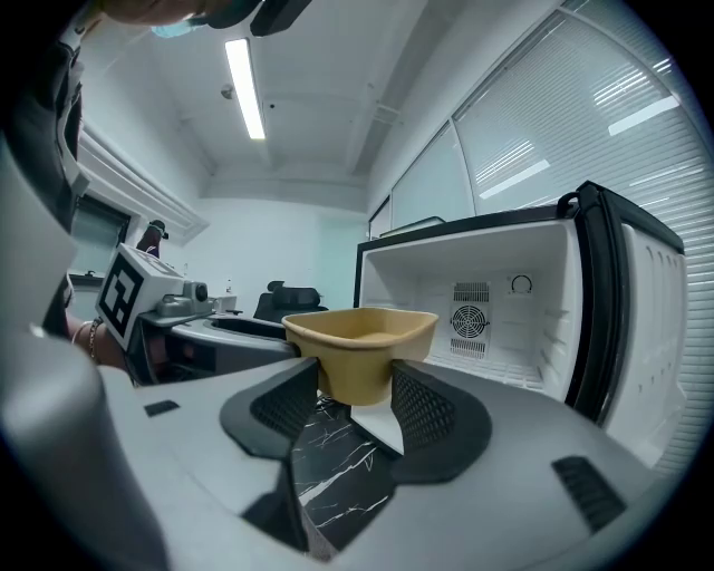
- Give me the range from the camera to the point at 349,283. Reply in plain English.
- About 2.66 m.
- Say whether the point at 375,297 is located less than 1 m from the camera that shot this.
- Yes
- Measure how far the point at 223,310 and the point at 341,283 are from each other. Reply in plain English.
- Approximately 1.76 m.
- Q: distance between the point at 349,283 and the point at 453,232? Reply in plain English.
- It comes to 2.44 m.
